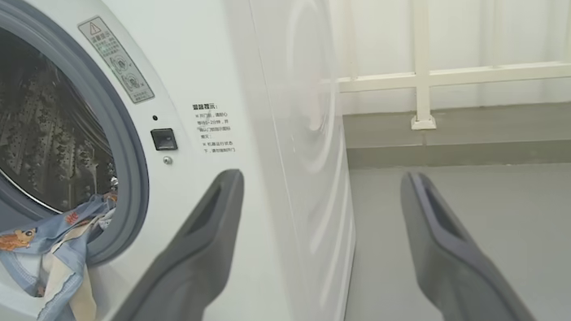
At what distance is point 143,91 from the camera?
367mm

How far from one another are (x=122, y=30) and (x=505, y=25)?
1.126 meters

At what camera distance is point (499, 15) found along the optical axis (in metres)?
1.075

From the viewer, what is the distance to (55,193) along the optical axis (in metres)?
0.604

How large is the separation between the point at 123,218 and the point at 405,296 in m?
0.548

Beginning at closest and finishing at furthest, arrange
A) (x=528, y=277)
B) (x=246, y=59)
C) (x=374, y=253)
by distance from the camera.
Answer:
(x=246, y=59) → (x=528, y=277) → (x=374, y=253)

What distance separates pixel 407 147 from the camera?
1164 mm

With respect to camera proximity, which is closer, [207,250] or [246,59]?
[207,250]

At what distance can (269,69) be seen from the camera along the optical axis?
0.379 metres

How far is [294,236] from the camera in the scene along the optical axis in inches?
17.23

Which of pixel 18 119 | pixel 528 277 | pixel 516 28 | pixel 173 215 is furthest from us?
pixel 516 28

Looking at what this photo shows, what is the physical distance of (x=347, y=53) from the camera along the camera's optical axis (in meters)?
1.252

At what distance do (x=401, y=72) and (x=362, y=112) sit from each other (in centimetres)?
20.9

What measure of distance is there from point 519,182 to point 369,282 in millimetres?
527

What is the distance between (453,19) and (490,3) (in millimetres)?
108

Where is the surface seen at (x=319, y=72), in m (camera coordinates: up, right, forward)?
(0.131, 0.050, 0.586)

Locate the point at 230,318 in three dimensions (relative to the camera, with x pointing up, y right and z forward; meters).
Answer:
(-0.176, -0.061, 0.450)

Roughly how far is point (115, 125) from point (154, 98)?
0.053m

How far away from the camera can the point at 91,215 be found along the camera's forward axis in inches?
20.73

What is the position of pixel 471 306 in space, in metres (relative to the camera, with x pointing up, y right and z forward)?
(-0.026, 0.033, 0.070)

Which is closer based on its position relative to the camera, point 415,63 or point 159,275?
point 159,275

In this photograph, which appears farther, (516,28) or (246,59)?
(516,28)

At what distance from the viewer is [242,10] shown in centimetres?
32.4
